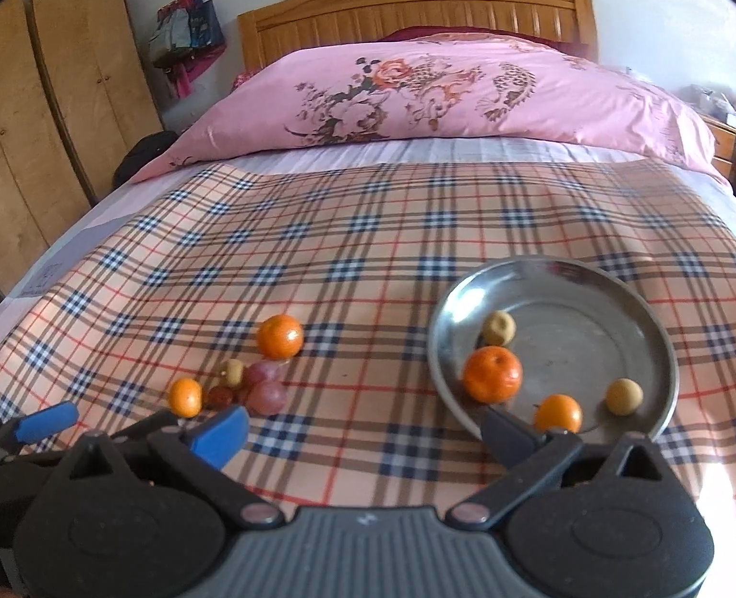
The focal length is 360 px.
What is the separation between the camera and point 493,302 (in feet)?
1.01

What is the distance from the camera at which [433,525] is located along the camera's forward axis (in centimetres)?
5.1

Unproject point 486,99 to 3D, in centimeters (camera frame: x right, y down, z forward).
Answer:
(26.3, -45.2, 68.8)

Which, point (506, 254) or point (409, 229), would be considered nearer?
point (506, 254)

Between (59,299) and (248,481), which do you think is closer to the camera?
(248,481)

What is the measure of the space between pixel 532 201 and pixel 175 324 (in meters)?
0.47

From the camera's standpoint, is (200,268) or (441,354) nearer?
(441,354)

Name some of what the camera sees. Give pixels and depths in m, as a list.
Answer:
- steel plate [652,334]: 0.237 m

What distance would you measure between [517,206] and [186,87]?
2401 millimetres

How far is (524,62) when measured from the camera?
75.5cm

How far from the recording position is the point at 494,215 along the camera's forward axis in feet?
1.38

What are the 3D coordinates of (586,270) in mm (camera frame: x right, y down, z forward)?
(209, -31, 299)

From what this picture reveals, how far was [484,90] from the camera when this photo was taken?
0.69m

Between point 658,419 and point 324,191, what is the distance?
1.754 feet

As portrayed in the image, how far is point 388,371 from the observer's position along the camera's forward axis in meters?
0.28

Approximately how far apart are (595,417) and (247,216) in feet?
1.85

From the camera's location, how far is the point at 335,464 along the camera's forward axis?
228mm

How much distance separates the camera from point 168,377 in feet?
1.06
